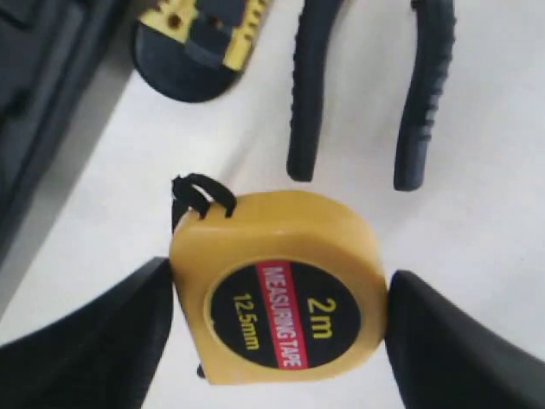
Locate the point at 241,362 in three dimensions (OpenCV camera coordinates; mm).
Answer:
(-9, 45, 125)

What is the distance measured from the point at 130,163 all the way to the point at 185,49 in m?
0.06

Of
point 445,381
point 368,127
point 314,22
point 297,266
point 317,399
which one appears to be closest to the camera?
point 445,381

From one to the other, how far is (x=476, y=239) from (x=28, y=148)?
0.589 feet

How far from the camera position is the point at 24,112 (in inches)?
5.46

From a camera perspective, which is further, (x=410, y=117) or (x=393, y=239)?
(x=393, y=239)

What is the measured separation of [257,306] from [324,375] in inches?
1.26

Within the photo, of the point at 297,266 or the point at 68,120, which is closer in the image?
the point at 297,266

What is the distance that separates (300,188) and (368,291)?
0.08m

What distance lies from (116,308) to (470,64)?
144 mm

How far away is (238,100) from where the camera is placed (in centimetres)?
16.2

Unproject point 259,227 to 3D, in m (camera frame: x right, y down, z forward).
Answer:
(-0.003, 0.006, 0.103)

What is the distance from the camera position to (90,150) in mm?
172

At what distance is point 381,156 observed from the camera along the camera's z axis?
172mm

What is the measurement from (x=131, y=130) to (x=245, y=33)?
6.0 cm

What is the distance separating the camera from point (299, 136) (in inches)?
6.02

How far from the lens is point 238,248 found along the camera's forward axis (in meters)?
0.10

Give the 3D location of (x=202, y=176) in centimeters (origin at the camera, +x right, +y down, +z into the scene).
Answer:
(-1.9, -0.8, 11.7)

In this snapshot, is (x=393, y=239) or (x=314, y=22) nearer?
(x=314, y=22)

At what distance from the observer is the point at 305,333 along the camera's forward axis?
117mm

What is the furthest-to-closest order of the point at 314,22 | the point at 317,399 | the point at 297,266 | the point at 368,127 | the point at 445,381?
1. the point at 317,399
2. the point at 368,127
3. the point at 314,22
4. the point at 297,266
5. the point at 445,381

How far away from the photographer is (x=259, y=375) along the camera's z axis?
0.13 m

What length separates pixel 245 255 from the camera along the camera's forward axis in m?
0.10
